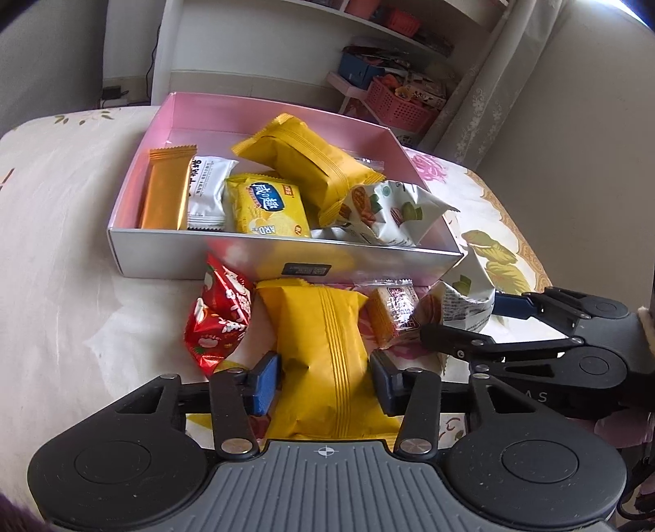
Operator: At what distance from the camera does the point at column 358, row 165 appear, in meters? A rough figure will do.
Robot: 0.25 meters
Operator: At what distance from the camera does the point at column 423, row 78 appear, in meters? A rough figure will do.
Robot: 0.82 meters
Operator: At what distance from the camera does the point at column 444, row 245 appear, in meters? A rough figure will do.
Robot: 0.25 meters
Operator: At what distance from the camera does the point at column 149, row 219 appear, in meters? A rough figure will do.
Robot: 0.18 meters
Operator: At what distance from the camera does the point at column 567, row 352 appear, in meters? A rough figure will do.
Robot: 0.12 meters
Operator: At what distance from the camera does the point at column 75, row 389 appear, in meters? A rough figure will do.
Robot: 0.12 meters
